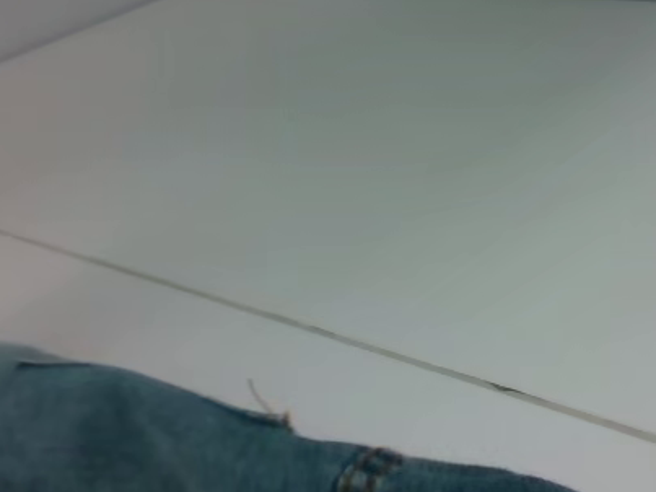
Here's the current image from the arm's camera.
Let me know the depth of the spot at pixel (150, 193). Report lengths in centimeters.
It's 72 centimeters away.

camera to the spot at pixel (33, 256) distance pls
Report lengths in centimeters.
About 66 centimeters.

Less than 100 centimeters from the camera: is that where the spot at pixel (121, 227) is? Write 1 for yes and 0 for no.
1

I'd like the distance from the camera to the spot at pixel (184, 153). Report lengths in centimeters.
The camera is 77 centimeters from the spot at pixel (184, 153).

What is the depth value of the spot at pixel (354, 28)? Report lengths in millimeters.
The camera is 986 millimeters from the spot at pixel (354, 28).

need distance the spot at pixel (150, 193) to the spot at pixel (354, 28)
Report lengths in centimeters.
Close to 36 centimeters.

